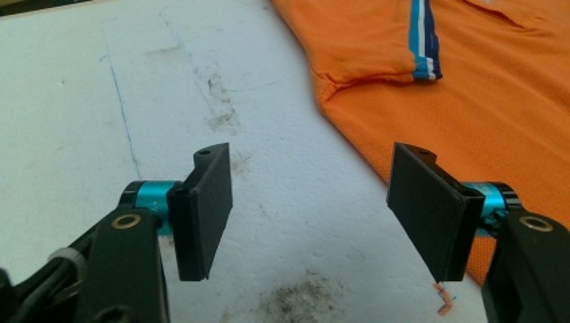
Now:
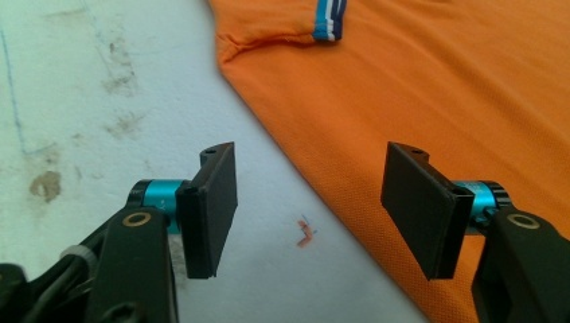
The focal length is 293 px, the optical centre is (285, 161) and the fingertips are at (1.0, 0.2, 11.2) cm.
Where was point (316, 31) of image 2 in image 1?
[417, 70]
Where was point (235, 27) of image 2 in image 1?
[333, 66]
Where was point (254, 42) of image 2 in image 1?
[352, 81]
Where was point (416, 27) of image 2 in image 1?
[517, 64]
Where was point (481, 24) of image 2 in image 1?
out of view
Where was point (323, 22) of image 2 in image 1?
[422, 60]
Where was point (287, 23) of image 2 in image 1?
[386, 62]
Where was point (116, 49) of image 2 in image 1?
[214, 85]
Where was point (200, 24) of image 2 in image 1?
[293, 61]
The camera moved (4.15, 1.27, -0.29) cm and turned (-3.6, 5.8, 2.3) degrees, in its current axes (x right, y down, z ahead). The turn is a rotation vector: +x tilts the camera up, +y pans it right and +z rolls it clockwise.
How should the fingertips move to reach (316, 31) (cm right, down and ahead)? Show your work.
Match in image 1: (417, 70)
Lens distortion: small
Corrected for the turn = (417, 70) rotated by (3.6, -5.8, -2.3) degrees = (381, 49)
Shift in x = 381 - 316 = 65 px
Pixels from centre = 381 - 285 = 96 px
Depth = (focal length × move right - pixels from centre × move ahead) / shift = (293 × 4.15 - 96 × (-0.29)) / 65 = (1215.95 - (-27.84)) / 65 = 1243.79 / 65 = 19.1 cm
Right of the camera = (x - centre x) × depth / focal length = (316 - 285) × 19.1 / 293 = 2.0 cm
Down from the camera = (y - centre y) × depth / focal length = (31 - 161) × 19.1 / 293 = -8.5 cm
Offset = (right, down, depth) - fingertips = (2.0, -8.5, 19.1) - (1.0, 0.2, 11.2) = (1.0, -8.7, 7.9) cm
Between the fingers? no
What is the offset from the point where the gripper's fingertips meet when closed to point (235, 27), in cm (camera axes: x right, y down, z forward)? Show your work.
Match in image 1: (333, 66)
Lens distortion: small
Corrected for the turn = (333, 66) rotated by (3.6, -5.8, -2.3) degrees = (299, 45)
Shift in x = 299 - 235 = 64 px
Pixels from centre = 299 - 285 = 14 px
Depth = (focal length × move right - pixels from centre × move ahead) / shift = (293 × 4.15 - 14 × (-0.29)) / 64 = (1215.95 - (-4.06)) / 64 = 1220.01 / 64 = 19.1 cm
Right of the camera = (x - centre x) × depth / focal length = (235 - 285) × 19.1 / 293 = -3.3 cm
Down from the camera = (y - centre y) × depth / focal length = (27 - 161) × 19.1 / 293 = -8.7 cm
Offset = (right, down, depth) - fingertips = (-3.3, -8.7, 19.1) - (1.0, 0.2, 11.2) = (-4.3, -8.9, 7.9) cm
Between the fingers? no
